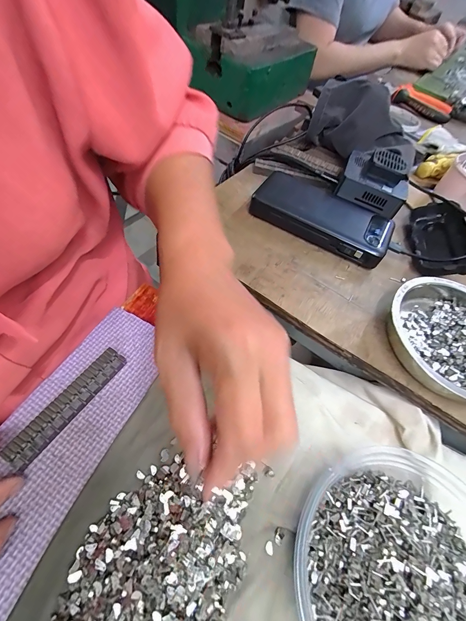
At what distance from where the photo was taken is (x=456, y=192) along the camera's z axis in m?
0.363

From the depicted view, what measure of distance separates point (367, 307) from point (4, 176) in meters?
0.288

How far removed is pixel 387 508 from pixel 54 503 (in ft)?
0.693

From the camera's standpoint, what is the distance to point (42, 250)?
0.606 ft

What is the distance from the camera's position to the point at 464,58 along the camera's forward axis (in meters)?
0.767

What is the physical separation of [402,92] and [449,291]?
0.486 metres

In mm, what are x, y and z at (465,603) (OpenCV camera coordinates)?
(129, 162, 165)

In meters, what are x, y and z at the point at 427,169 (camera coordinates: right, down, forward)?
(0.268, -0.194, 0.411)

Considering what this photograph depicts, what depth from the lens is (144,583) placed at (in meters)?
0.165

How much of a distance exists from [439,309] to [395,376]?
95mm

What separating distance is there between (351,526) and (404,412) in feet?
0.396

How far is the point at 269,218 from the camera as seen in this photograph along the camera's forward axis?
33.5 cm

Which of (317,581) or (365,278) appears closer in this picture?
(317,581)

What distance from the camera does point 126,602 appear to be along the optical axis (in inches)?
6.24

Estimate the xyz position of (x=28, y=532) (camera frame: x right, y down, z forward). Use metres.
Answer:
(-0.126, 0.137, 0.184)

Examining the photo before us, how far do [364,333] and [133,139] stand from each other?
0.239 meters

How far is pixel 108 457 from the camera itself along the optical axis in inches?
8.38

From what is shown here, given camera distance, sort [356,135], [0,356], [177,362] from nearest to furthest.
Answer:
[177,362] → [0,356] → [356,135]

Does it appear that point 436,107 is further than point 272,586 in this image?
Yes

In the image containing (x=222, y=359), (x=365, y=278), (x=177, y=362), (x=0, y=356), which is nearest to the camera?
(x=222, y=359)

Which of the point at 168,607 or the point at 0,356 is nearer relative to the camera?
the point at 168,607

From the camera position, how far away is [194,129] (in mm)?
230

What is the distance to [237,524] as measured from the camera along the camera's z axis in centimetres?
19.8
